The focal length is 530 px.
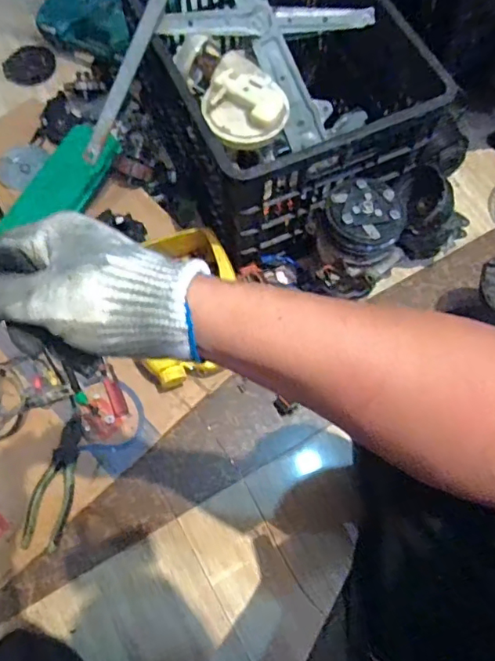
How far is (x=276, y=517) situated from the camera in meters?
0.786

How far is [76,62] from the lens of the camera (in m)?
1.117

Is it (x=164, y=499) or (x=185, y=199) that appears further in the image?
(x=185, y=199)

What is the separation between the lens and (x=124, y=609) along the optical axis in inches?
29.08

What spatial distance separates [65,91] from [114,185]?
0.237m

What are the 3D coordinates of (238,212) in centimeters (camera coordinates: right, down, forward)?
(-1.3, -16.4, 75.1)

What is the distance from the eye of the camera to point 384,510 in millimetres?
426

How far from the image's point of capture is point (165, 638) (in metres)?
0.728

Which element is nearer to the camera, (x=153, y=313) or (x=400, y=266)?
(x=153, y=313)

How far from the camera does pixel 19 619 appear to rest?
734mm

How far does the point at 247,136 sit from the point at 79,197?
1.164 ft

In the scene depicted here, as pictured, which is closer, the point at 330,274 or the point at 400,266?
the point at 330,274

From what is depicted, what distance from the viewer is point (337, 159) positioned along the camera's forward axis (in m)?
0.749

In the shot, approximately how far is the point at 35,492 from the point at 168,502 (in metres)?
0.196

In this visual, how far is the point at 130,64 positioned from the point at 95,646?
816 millimetres

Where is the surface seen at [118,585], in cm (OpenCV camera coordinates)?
(-18.5, 36.5, 75.1)

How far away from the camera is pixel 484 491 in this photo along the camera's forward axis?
278 millimetres

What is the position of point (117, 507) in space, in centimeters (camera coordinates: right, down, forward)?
(-19.4, 26.6, 78.8)

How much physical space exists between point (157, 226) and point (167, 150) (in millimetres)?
180

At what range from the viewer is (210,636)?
2.398 ft

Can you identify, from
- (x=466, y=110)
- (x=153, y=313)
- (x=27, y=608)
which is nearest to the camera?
(x=153, y=313)

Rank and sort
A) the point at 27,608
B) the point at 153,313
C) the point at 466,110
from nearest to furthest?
the point at 153,313
the point at 27,608
the point at 466,110

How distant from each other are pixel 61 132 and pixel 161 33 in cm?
37.3
